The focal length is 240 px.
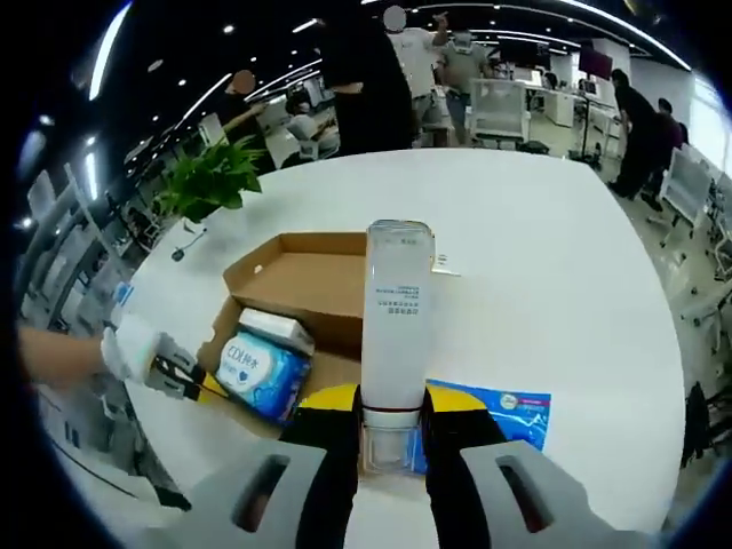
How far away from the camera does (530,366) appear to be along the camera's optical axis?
25.0cm

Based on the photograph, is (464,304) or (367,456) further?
(464,304)

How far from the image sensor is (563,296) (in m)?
0.298

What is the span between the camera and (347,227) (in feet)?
1.780

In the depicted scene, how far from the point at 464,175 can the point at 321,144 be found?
223.4cm

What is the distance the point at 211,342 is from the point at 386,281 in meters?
0.338

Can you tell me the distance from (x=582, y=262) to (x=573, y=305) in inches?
4.34

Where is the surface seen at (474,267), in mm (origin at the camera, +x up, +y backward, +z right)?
(21, -380, 150)

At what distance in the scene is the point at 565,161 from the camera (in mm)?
593

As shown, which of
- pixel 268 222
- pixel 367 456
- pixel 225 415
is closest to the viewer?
pixel 367 456

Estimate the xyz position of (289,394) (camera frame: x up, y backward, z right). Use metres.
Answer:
(-0.147, -0.269, -0.120)

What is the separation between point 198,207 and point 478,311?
72.9 cm

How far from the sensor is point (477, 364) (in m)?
0.273

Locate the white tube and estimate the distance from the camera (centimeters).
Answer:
(395, 326), 9.7 centimeters

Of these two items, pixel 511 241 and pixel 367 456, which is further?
pixel 511 241

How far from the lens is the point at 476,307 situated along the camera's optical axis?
0.329 m

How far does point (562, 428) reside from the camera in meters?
0.184

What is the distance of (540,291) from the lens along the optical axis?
1.041 ft
